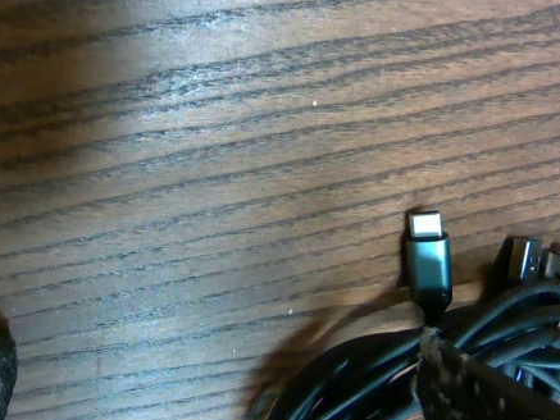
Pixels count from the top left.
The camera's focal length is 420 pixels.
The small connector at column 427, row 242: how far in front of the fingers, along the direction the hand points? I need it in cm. The small connector at column 427, row 242: 3.2 centimeters.
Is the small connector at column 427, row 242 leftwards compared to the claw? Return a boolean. false
